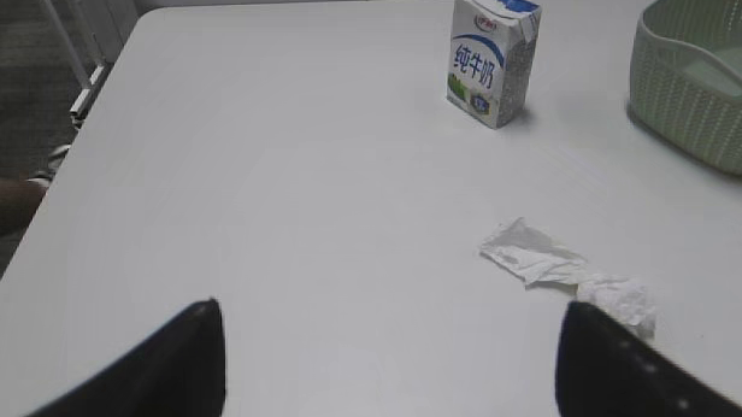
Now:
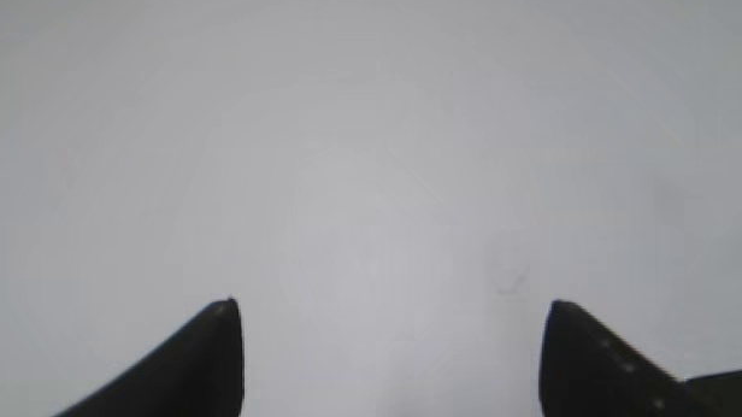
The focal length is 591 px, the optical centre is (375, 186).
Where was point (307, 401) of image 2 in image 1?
out of view
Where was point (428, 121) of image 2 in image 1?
[452, 279]
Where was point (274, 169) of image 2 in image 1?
[301, 305]
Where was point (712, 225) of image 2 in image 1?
hidden
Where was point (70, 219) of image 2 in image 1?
[101, 331]
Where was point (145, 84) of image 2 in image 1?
[198, 220]
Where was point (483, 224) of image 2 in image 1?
[501, 383]
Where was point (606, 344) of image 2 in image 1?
on the gripper
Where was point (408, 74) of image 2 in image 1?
[437, 236]
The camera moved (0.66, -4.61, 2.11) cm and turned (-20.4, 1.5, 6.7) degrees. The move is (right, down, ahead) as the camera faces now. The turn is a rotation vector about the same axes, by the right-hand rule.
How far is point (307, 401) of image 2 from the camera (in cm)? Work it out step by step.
Same point in image 1: out of view, so can't triangulate
Estimated depth: about 32.6 cm
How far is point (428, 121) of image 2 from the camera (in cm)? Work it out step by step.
Same point in image 1: (452, 279)
Lens distortion: small
With the camera's turn undone = (452, 279) rotated by (20.4, -1.5, -6.7) degrees = (435, 58)
Parallax in y = 58 - 121 = -63 px
Pixels from centre = 58 - 186 = -128 px
Depth = (focal length * move down - pixels from centre * move ahead) / parallax = (591 * (-4.61) - (-128) * 2.11) / (-63) = (-2724.51 - (-270.08)) / (-63) = -2454.43 / (-63) = 39.0 cm
